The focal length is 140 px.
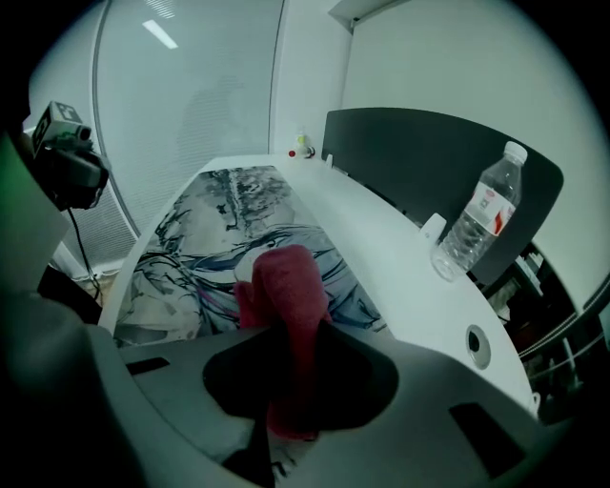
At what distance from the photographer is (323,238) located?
224mm

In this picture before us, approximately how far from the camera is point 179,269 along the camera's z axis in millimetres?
153

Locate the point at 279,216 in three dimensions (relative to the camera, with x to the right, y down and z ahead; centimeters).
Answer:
(-4.5, -5.4, 25.9)

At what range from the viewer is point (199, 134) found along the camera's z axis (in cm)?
62.0

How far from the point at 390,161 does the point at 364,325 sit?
0.400 meters

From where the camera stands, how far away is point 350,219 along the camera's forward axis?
277 mm

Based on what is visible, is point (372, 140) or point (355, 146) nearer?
point (372, 140)

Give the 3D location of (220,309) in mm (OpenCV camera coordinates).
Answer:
(-84, 63, 127)

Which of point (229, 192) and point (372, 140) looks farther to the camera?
point (372, 140)

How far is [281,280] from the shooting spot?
0.109 metres

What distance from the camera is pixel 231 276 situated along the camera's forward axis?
0.514ft

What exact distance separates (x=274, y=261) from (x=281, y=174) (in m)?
0.430

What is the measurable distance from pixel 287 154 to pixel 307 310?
3.094ft

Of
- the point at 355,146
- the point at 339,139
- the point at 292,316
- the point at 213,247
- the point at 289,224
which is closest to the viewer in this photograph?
the point at 292,316

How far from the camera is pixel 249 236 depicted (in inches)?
8.31

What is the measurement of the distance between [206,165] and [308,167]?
1.608 feet

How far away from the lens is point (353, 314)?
0.139 m

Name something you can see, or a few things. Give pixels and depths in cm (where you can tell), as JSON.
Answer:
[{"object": "cloth", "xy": [286, 286], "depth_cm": 10.7}, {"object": "bottle", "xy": [478, 217]}]
